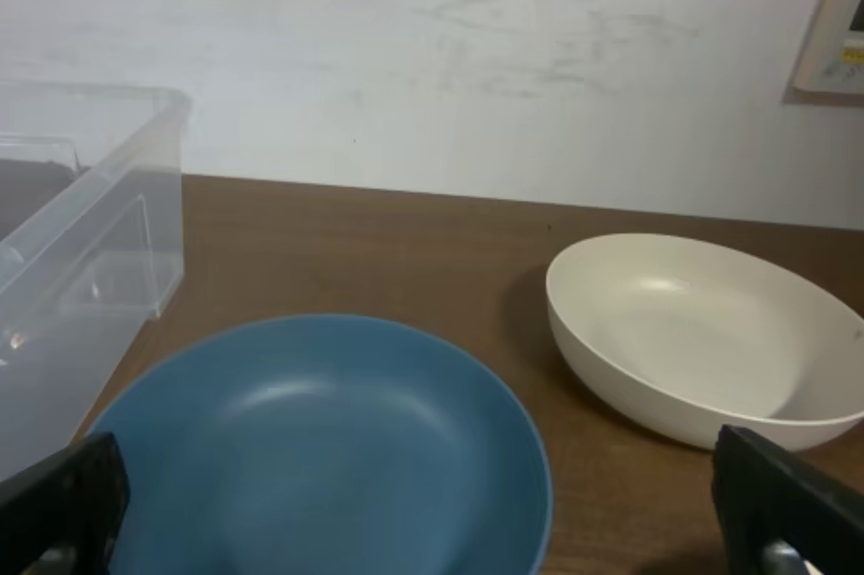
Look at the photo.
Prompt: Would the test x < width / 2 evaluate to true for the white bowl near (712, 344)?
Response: no

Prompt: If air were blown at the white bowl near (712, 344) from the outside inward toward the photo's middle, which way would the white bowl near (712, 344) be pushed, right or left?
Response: left

